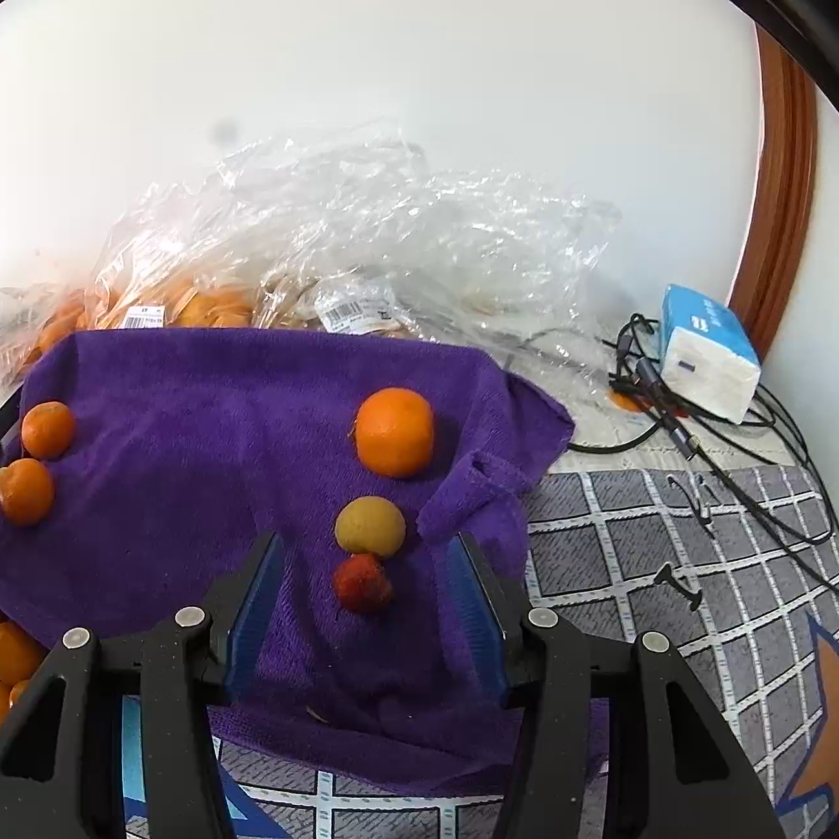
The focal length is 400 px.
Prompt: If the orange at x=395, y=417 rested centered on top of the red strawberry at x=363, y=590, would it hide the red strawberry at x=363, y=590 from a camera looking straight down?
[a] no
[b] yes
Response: [b] yes

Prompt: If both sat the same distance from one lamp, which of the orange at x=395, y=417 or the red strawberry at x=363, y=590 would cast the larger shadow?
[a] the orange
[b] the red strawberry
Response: [a] the orange

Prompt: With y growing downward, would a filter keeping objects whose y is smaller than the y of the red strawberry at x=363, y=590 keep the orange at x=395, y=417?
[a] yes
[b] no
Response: [a] yes

